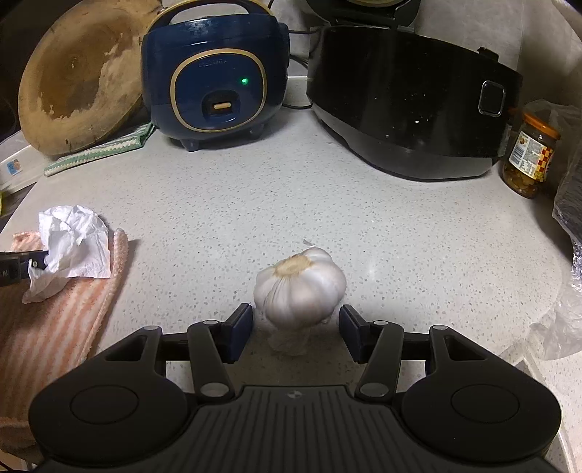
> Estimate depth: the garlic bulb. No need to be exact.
Close to 13 centimeters.
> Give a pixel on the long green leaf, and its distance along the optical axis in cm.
This photo doesn't show any long green leaf.
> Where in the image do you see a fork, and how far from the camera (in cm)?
I don't see a fork.
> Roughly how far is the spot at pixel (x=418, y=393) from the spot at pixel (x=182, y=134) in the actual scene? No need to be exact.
I'd say 38 centimeters.
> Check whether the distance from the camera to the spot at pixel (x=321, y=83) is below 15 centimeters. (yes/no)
No.
